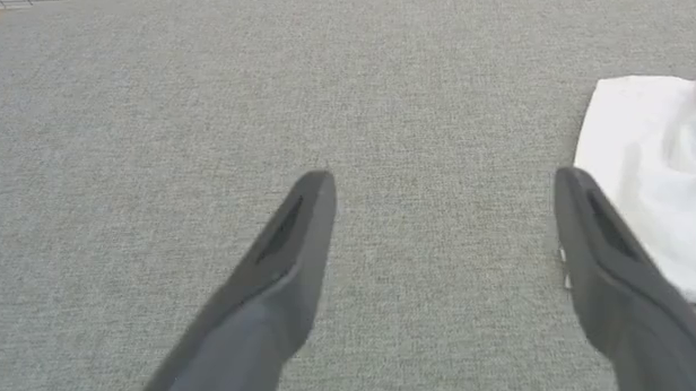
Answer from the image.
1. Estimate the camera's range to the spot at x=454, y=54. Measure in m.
About 0.300 metres.
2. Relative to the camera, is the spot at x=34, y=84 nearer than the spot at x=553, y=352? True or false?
False.
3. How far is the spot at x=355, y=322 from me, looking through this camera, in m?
About 0.204 metres.
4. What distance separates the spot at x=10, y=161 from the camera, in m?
About 0.293 metres.
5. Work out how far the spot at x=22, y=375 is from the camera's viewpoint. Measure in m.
About 0.213 metres.
